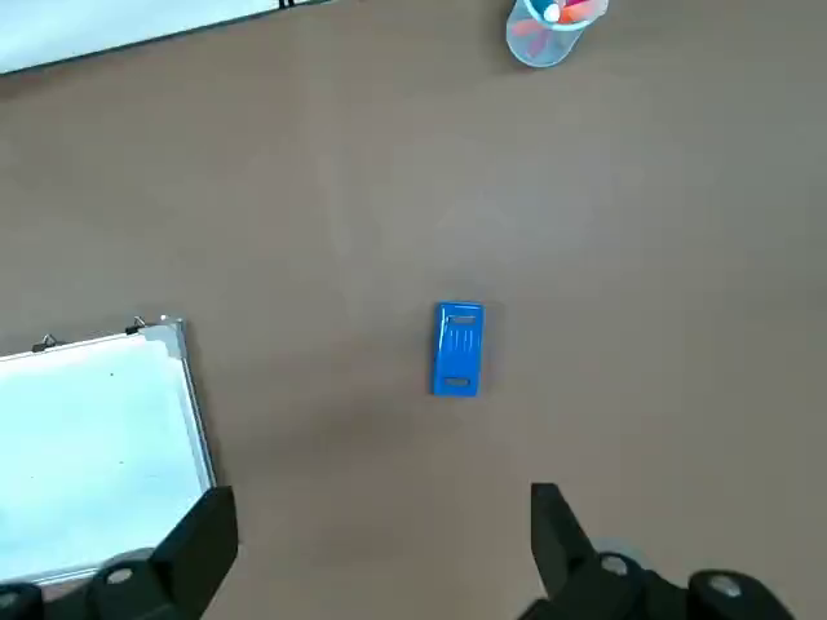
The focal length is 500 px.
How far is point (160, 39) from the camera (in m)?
0.585
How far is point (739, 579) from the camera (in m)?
0.089
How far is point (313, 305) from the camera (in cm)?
60.7
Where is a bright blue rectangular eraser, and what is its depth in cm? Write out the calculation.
Pixel: (460, 319)
Edge pixels: (456, 395), (460, 302)
Size in the image = sqrt((460 - 456)^2 + (395 - 302)^2) = 93 px
Actual size ≈ 10.7 cm
Depth = focal length * actual size / size in the image = 500 * 10.7 / 93 = 57.5 cm
